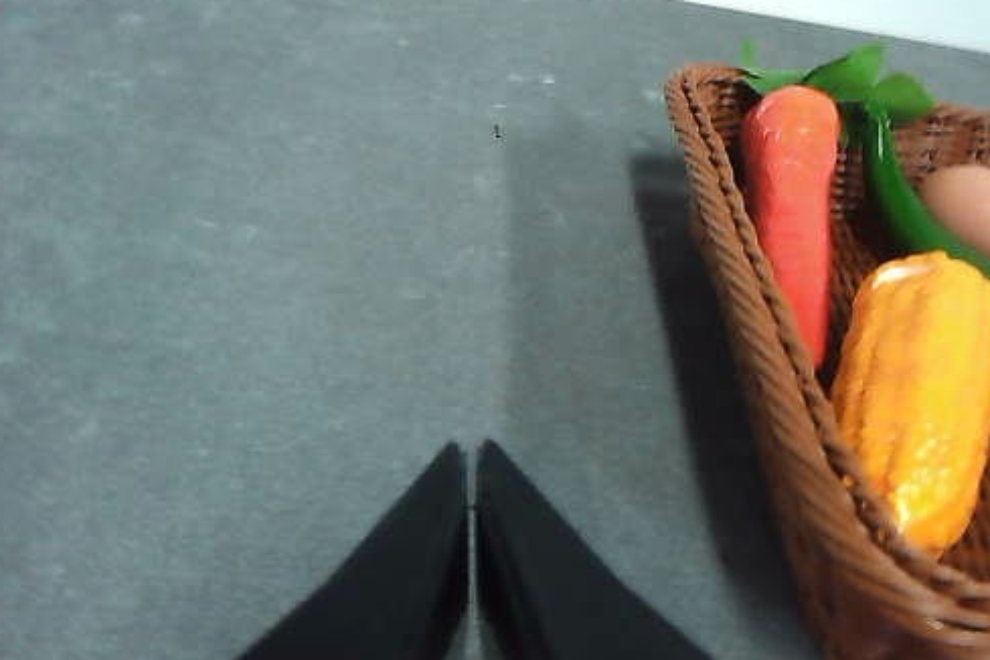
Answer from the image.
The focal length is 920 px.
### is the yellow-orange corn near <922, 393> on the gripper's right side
Yes

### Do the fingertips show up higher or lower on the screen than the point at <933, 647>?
Higher

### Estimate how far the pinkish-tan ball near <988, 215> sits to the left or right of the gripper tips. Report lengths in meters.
right 0.216

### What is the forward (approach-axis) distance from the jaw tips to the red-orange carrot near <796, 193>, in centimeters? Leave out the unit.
23.6

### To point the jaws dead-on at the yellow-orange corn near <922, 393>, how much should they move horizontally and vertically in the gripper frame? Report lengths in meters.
right 0.124, then down 0.057

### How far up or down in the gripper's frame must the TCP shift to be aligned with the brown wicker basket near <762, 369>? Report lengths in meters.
down 0.047

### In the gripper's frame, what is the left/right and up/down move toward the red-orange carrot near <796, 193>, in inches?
right 4.9, then down 1.4

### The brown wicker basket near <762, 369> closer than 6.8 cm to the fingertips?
No

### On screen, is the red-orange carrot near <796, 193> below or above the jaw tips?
Above

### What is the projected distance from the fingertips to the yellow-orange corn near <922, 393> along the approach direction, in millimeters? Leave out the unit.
121

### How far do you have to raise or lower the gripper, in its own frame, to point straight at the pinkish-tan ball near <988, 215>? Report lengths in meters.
down 0.053

